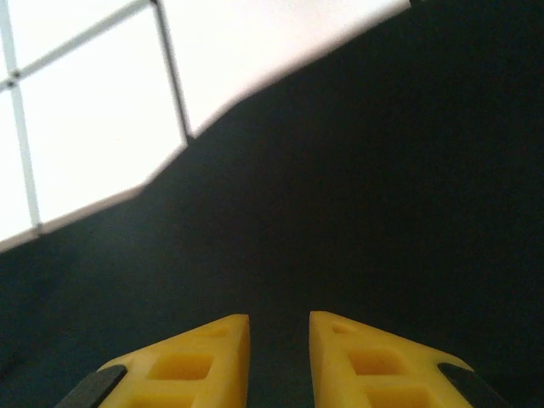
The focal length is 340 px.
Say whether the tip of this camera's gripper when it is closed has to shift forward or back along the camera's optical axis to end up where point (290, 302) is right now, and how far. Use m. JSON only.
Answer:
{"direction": "forward", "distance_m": 0.033}

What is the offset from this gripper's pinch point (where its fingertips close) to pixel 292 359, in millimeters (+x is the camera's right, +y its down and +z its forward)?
(6, 22, 31)

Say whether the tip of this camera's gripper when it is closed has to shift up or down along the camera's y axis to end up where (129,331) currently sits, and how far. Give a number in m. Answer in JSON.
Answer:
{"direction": "down", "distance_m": 0.022}

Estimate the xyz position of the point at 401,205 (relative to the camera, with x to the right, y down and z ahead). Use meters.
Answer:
(0.044, -0.001, 0.114)

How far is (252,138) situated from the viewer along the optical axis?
0.445ft

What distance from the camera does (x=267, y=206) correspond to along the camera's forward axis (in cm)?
13.1

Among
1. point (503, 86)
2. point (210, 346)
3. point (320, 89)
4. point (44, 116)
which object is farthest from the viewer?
point (44, 116)

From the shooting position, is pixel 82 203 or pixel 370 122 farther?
pixel 82 203

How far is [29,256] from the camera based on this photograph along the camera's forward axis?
177mm

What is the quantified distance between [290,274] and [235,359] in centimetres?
6.1

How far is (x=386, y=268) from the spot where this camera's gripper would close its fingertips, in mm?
45

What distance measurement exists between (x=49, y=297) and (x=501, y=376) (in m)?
0.195

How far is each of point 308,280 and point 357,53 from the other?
3.35 inches

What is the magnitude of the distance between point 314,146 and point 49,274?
0.149m

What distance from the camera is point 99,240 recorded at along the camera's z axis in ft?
0.527

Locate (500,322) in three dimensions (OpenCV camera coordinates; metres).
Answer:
(0.071, 0.036, 0.103)

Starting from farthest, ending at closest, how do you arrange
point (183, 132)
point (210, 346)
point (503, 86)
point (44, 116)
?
point (44, 116)
point (183, 132)
point (503, 86)
point (210, 346)

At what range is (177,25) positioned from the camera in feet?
0.498

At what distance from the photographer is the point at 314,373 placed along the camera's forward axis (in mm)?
84

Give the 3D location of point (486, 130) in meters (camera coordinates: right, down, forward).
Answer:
(0.069, -0.025, 0.107)

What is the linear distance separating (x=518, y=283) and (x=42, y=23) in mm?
251

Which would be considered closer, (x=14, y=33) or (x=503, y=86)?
(x=503, y=86)

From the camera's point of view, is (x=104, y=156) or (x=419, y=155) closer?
(x=419, y=155)

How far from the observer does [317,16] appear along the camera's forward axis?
0.424ft

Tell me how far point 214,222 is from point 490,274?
0.328 feet

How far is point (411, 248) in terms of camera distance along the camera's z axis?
0.112 m

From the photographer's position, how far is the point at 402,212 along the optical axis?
0.114 metres
